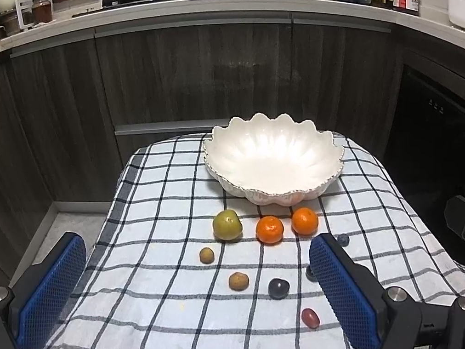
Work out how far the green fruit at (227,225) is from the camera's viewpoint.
Around 423 mm
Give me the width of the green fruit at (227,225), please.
Around 43 mm
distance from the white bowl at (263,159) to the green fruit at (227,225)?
Around 239 mm
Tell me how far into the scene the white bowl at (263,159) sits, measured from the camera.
Around 616 mm
